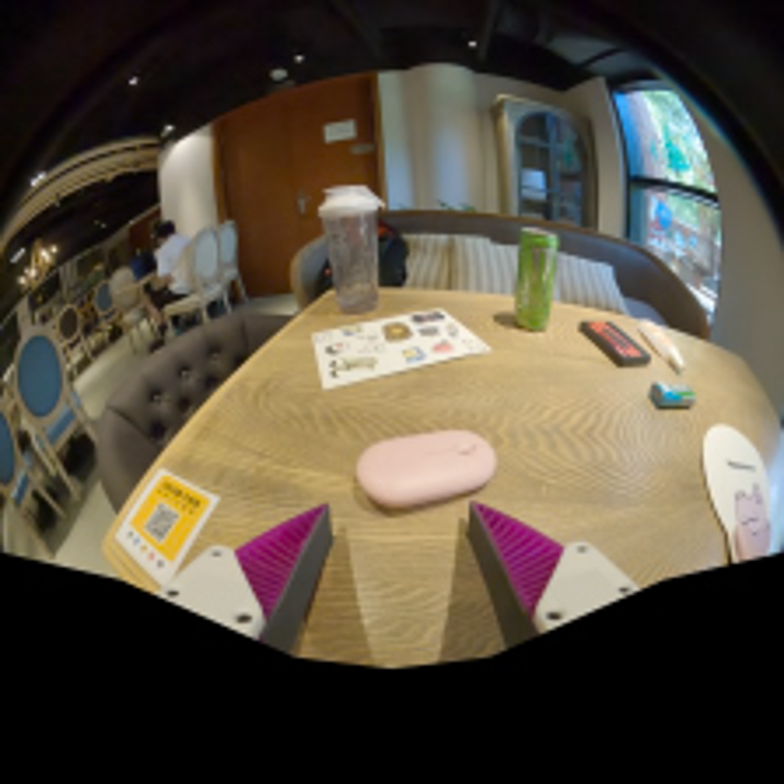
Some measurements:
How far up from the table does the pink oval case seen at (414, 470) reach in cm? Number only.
1.9

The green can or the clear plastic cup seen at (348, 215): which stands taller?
clear plastic cup

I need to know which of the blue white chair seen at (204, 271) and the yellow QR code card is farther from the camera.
blue white chair

